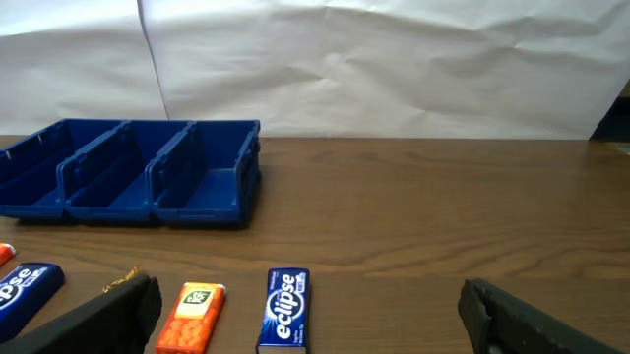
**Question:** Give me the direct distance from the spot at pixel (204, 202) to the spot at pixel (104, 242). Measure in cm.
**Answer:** roughly 11.8 cm

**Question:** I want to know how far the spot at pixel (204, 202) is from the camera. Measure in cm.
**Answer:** roughly 42.0 cm

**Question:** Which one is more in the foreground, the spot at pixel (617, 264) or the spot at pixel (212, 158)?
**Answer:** the spot at pixel (617, 264)

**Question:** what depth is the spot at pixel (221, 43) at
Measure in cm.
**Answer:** roughly 51.0 cm

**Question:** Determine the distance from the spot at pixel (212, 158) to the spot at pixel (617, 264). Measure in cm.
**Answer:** roughly 50.3 cm

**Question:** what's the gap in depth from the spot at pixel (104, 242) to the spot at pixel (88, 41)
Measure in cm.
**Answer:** roughly 15.6 cm

